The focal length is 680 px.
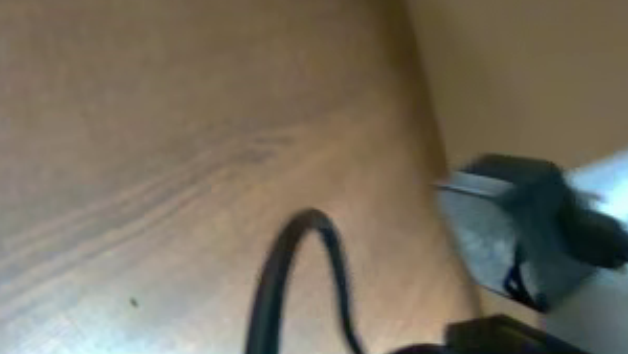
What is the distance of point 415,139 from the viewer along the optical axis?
807 millimetres

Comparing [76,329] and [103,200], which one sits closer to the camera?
[76,329]

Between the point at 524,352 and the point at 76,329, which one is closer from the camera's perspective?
the point at 524,352

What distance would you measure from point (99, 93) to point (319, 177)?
0.247m

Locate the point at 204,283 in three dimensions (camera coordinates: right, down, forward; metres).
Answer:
(-0.073, 0.071, 0.442)

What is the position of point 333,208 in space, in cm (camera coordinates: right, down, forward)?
(1.7, 2.9, 61.3)

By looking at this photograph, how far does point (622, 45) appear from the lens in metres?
0.783

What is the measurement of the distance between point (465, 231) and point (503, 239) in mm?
20

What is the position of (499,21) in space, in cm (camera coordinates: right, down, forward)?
(21.7, -18.1, 82.9)

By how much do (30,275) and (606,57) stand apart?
68.5cm

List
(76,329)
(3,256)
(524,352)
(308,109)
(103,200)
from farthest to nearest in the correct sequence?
(308,109)
(103,200)
(76,329)
(3,256)
(524,352)

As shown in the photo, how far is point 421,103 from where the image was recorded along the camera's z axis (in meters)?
0.846

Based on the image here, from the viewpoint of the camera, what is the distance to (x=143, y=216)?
40.6cm

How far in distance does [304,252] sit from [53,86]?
257 mm

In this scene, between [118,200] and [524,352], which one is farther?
[118,200]

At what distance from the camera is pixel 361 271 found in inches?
25.08

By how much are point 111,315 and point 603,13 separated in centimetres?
64.9

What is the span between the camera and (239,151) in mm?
504

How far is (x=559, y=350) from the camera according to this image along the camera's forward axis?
8.43 inches

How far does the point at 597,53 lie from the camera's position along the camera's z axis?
0.796 meters

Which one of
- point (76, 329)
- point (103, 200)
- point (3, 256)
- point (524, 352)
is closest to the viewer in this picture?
point (524, 352)

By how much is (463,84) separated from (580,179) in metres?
0.684

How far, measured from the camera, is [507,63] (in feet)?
2.755
